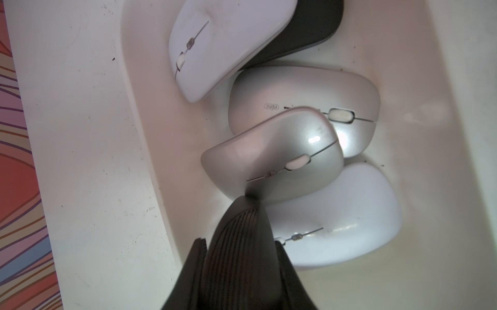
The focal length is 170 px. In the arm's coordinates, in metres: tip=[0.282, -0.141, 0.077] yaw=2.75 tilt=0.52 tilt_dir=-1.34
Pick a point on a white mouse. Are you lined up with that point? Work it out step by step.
White mouse: at (221, 31)
Going straight down, the gripper lands at: (266, 218)
Offset right in the image ≈ -0.024 m
Offset up in the image ≈ 0.123 m
Image right, in the arm's axes = (cos(yaw), sin(yaw)) = (cos(2.75), sin(2.75)) = (-0.924, 0.382)
Image up, in the arm's axes = (-sin(yaw), cos(yaw)) = (-0.382, -0.924)
Move = offset right × image right + offset up × image up = -0.024 × (-0.924, 0.382) + 0.123 × (-0.382, -0.924) = (-0.025, -0.123) m
New position = tip + move = (0.282, -0.141) + (-0.025, -0.123) = (0.257, -0.264) m
Length of the move = √((-0.025)² + (-0.123)²) = 0.126 m
Lined up (within 0.02 m)? 0.126 ≥ 0.02, so no
